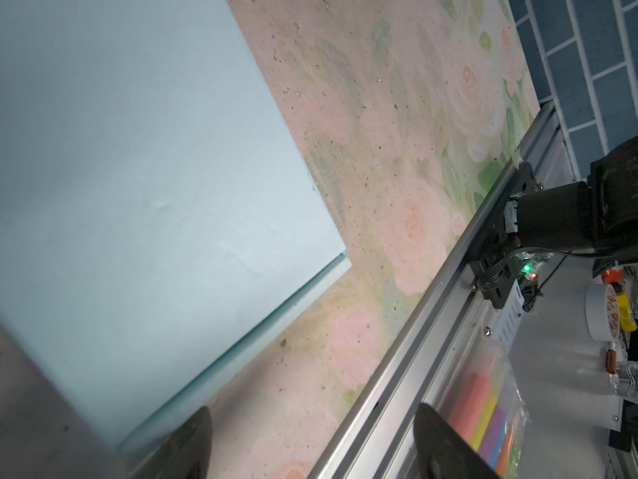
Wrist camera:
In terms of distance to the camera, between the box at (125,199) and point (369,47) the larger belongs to point (369,47).
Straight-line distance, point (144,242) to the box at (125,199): 1.3 cm.
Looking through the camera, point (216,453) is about 11.6 cm away.
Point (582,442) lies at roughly 40.2 cm from the camera.
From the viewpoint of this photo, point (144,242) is 8.1 cm away.
